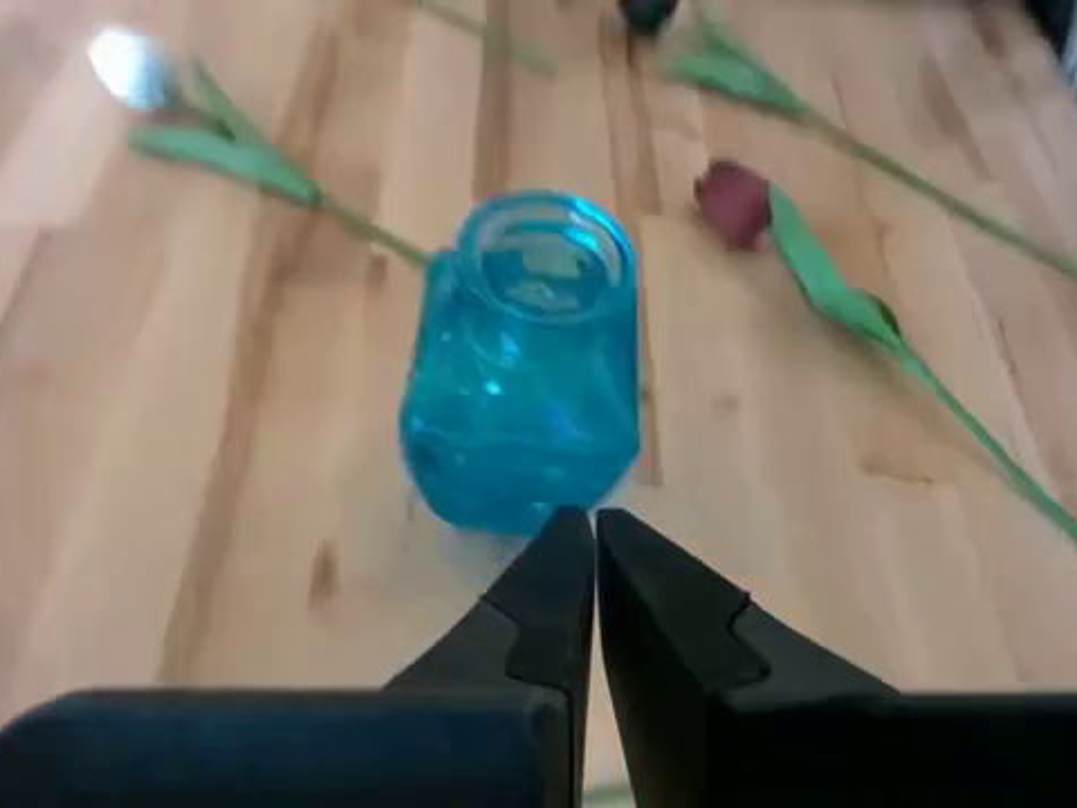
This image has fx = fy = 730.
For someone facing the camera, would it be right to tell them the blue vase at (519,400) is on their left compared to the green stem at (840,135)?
No.
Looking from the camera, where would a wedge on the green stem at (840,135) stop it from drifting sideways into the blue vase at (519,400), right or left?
Left.
